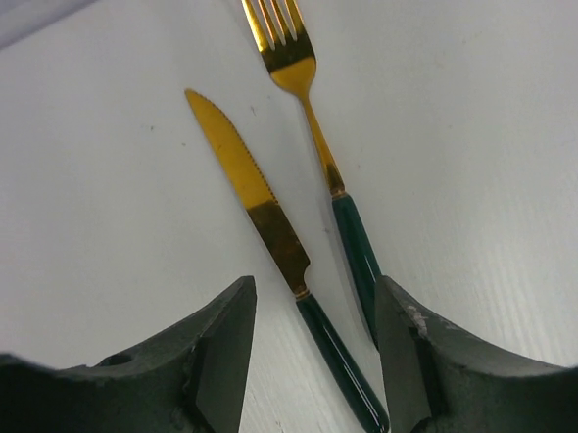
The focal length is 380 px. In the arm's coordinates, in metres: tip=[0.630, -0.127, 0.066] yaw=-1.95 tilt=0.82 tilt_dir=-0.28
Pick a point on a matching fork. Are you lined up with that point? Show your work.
Matching fork: at (312, 118)
Spot straight below the gripper: (322, 268)
Gap right in the picture ≈ -0.004 m
Gap up in the picture ≈ 0.073 m
Picture right, in the arm's axes = (cos(yaw), sin(yaw)) = (cos(-1.95), sin(-1.95)) = (-0.370, -0.929)
Picture up, in the arm's axes = (-sin(yaw), cos(yaw)) = (0.929, -0.370)
Move = gap right · picture right + gap up · picture up = -0.004 · (-0.370, -0.929) + 0.073 · (0.929, -0.370) = (0.069, -0.023) m
New position = tip + move = (0.630, -0.127) + (0.069, -0.023) = (0.699, -0.150) m
Distance to move = √(0.069² + (-0.023)²) = 0.073 m
Lined up (within 0.02 m)? 0.073 ≥ 0.02, so no
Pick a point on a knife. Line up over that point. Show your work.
Knife: at (263, 205)
Spot straight below the gripper: (322, 268)
Gap right in the picture ≈ -0.027 m
Gap up in the picture ≈ 0.031 m
Picture right, in the arm's axes = (cos(yaw), sin(yaw)) = (cos(-1.95), sin(-1.95)) = (-0.370, -0.929)
Picture up, in the arm's axes = (-sin(yaw), cos(yaw)) = (0.929, -0.370)
Move = gap right · picture right + gap up · picture up = -0.027 · (-0.370, -0.929) + 0.031 · (0.929, -0.370) = (0.039, 0.014) m
New position = tip + move = (0.630, -0.127) + (0.039, 0.014) = (0.669, -0.113) m
Distance to move = √(0.039² + 0.014²) = 0.041 m
Lined up to begin with (within 0.02 m)? 0.041 ≥ 0.02, so no
